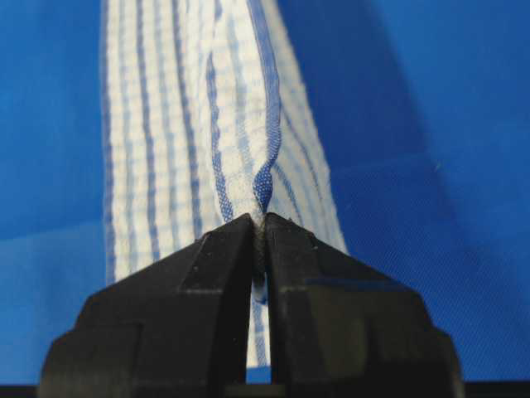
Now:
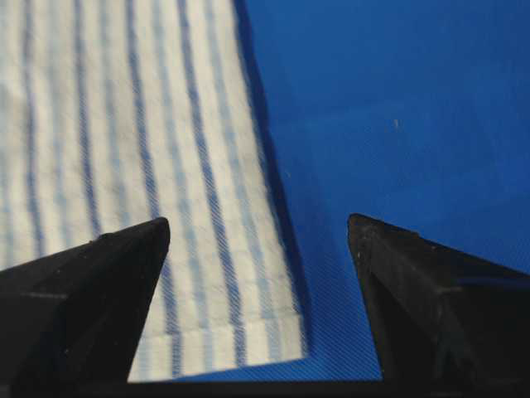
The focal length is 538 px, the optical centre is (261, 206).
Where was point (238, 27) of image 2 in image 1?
[311, 92]
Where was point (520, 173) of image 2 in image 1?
out of view
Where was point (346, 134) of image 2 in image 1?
[399, 172]
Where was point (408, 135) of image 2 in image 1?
[452, 172]
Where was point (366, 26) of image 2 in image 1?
[415, 89]
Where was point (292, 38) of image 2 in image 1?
[355, 99]
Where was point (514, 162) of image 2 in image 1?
out of view
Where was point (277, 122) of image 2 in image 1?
[342, 163]
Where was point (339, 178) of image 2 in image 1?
[393, 206]
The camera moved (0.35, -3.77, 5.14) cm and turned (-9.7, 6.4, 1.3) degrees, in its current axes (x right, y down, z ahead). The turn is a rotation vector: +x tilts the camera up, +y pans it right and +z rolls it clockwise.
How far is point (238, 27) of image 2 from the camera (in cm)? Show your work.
Match in image 1: (311, 92)
Lens distortion: small
Without the rotation = (311, 92) rotated by (9.7, -6.4, -1.3) degrees = (248, -8)
Disparity in y = -8 − 27 = -35 px
Pixels from centre = -8 − 206 = -214 px
Depth = (focal length × move down − pixels from centre × move ahead) / disparity = (538 × (-3.77) − (-214) × 5.14) / (-35) = (-2028.26 − (-1099.96)) / (-35) = -928.3 / (-35) = 26.5 cm
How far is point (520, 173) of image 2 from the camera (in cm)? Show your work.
Match in image 1: out of view, so can't triangulate
Depth by eye ≈ 22.9 cm
